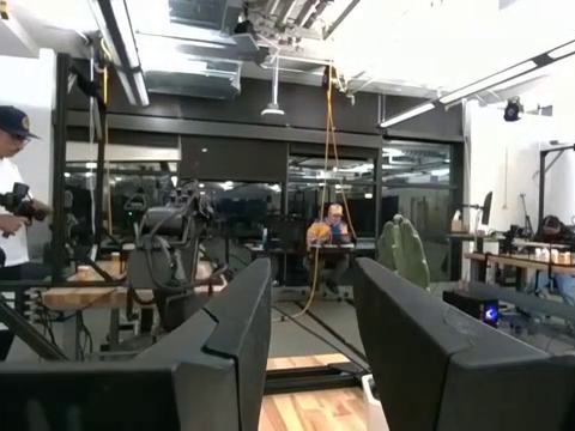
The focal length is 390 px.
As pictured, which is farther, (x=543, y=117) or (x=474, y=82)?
(x=543, y=117)

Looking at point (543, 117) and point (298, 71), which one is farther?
point (543, 117)

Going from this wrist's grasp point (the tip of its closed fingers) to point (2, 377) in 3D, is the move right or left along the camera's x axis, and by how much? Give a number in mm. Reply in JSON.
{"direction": "left", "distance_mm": 35}

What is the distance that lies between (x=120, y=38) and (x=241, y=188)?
2.58 m

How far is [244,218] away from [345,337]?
2078 millimetres

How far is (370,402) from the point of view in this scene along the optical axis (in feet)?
1.51

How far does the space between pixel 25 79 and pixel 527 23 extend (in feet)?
15.82

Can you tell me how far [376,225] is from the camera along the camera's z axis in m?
5.43

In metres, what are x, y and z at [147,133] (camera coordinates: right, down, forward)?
(-1.759, -1.035, 4.887)

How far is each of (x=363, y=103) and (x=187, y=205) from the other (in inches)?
203.97

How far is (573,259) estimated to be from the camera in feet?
9.97

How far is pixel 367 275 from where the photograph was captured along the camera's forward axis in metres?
0.10

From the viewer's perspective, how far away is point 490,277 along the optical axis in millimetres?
3756

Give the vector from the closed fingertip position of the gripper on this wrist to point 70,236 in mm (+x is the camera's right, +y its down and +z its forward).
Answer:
(-1003, 78, 1655)

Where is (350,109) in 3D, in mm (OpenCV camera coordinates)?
(870, -1469, 5402)

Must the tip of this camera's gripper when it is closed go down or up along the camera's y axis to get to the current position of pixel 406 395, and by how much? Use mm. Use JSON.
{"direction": "down", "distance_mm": 18}

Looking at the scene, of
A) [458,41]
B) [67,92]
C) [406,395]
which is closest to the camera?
[406,395]

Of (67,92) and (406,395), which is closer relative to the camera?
(406,395)

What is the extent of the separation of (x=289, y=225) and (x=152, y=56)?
7.603 ft

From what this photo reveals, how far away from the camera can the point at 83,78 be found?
2.22 meters

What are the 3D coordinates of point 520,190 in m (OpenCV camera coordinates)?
(3.233, -0.341, 5.404)

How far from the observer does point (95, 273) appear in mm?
1867

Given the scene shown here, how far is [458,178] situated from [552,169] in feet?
4.82

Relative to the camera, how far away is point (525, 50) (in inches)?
122.96

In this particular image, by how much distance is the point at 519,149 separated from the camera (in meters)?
5.43

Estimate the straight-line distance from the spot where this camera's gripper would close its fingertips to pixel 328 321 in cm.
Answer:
410.7

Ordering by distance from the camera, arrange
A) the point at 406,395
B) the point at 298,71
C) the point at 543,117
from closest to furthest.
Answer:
the point at 406,395 < the point at 298,71 < the point at 543,117
